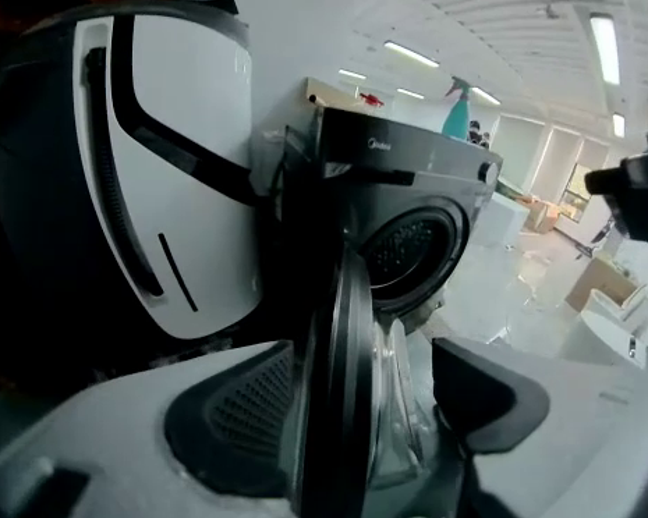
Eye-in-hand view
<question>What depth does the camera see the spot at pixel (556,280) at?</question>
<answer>176 cm</answer>
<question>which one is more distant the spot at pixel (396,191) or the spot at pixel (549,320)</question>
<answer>the spot at pixel (549,320)</answer>
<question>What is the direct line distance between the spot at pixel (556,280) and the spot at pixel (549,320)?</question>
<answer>110 cm</answer>
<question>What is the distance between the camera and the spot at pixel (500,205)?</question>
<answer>217 cm</answer>
